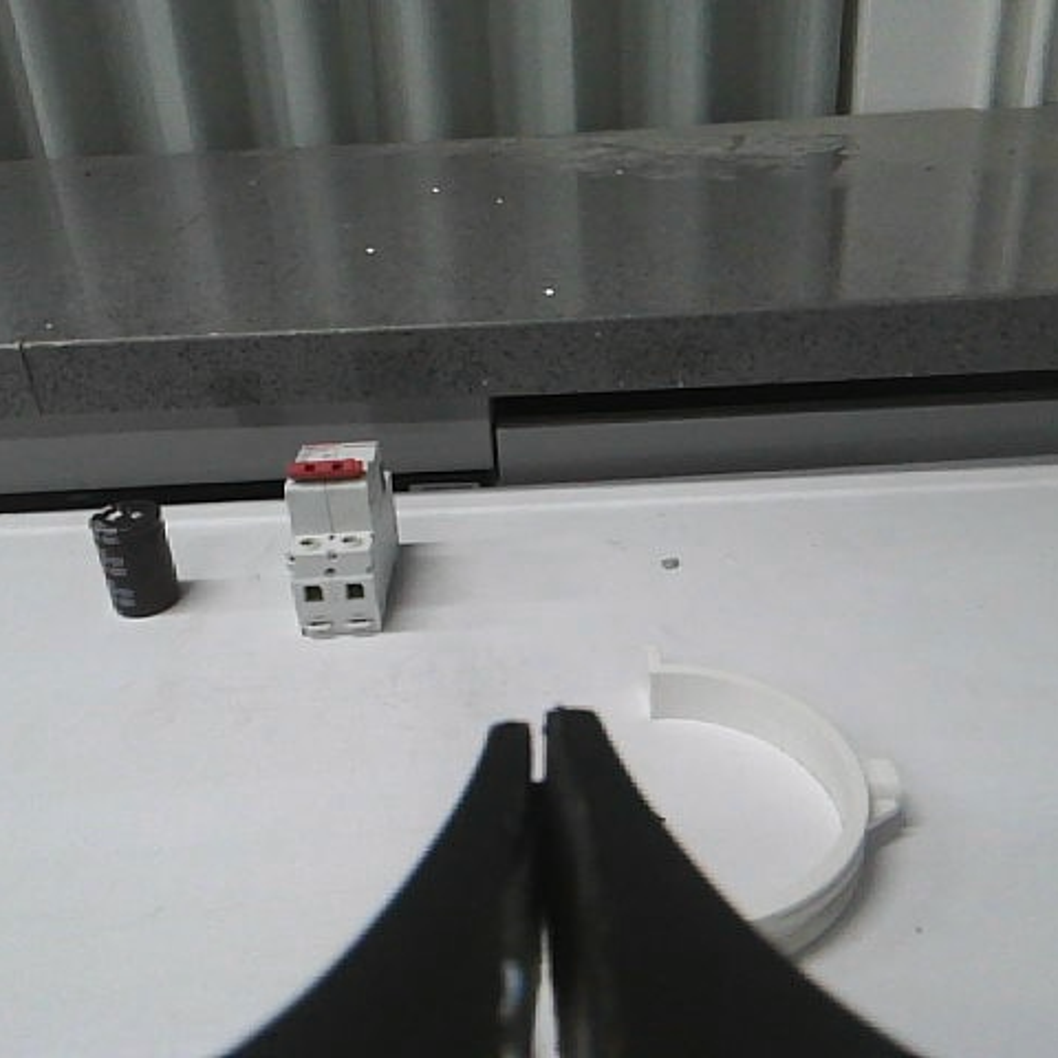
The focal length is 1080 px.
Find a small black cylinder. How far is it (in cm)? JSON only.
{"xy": [128, 530], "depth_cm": 47.6}
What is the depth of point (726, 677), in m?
0.398
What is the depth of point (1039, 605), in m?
0.461
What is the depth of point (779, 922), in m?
0.303
